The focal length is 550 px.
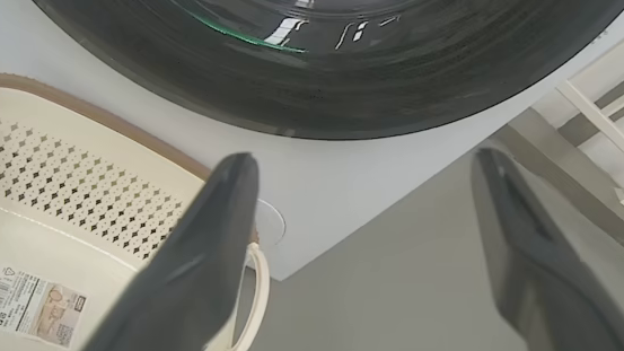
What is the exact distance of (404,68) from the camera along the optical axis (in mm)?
432

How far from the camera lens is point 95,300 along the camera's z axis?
580 mm

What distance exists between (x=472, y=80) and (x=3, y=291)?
45.7 cm

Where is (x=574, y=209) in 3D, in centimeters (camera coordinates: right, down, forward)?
(85.1, 11.4, 171.4)

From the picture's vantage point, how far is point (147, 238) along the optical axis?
2.042 ft

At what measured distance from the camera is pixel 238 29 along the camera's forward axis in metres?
0.43

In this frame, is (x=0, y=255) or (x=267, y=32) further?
(x=0, y=255)

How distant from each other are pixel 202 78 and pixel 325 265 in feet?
1.49

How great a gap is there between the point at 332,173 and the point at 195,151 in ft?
0.46

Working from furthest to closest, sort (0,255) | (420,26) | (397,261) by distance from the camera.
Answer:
(397,261), (0,255), (420,26)

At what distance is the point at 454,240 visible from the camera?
112.0cm

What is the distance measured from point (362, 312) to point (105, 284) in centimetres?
38.0

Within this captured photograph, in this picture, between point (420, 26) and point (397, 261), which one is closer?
point (420, 26)

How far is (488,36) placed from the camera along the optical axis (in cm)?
40.2

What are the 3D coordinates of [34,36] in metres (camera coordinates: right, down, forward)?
(-0.236, -0.119, 0.477)

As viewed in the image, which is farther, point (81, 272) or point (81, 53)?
point (81, 272)

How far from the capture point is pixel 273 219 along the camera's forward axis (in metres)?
0.62

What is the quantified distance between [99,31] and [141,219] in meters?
0.24

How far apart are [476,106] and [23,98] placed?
391 mm

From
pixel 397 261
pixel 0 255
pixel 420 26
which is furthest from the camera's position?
pixel 397 261

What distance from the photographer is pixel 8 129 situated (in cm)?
51.7

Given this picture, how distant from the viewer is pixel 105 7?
0.41 metres

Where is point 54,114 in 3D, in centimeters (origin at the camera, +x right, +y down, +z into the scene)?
(-23.1, -5.6, 51.4)
